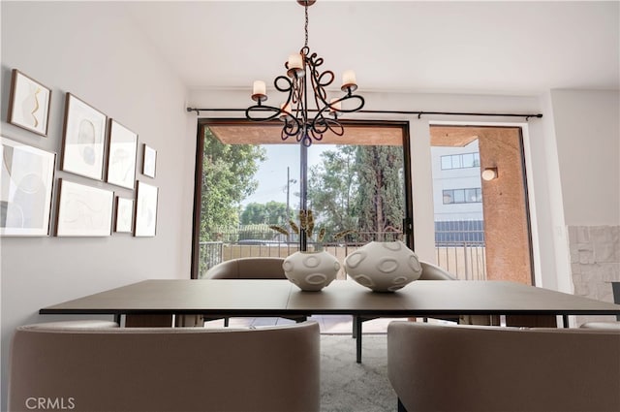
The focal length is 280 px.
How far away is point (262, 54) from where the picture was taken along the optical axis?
2.68 meters

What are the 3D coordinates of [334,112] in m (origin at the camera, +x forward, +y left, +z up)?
(2.00, -0.17, 0.65)

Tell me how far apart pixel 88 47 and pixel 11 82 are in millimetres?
664

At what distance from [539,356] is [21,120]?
201 cm

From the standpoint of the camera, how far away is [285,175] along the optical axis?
3.48m

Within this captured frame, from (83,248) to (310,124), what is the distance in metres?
1.58

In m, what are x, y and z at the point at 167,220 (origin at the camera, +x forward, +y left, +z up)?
(2.82, 1.42, -0.14)

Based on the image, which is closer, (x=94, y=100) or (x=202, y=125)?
(x=94, y=100)

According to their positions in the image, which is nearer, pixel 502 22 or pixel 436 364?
pixel 436 364

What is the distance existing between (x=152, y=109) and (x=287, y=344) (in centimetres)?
252

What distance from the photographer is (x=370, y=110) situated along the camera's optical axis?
3.36m

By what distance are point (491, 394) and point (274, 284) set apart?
1142 millimetres

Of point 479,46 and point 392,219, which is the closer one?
point 479,46

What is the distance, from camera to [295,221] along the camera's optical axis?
3.51m

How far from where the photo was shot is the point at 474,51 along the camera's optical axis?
2.64m

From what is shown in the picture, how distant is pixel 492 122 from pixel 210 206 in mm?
3559

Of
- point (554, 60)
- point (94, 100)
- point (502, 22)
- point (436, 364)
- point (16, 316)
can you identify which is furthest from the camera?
point (554, 60)

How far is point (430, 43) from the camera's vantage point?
250 cm

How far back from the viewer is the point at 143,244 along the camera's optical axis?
7.61 feet

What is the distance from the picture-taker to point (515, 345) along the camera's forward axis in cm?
68

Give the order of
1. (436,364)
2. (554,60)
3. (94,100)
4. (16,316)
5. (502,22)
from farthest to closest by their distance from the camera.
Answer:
(554,60), (502,22), (94,100), (16,316), (436,364)

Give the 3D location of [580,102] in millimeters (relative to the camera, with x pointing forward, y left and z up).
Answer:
(3293, -3136, 1201)

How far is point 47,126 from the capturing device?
1.38 m
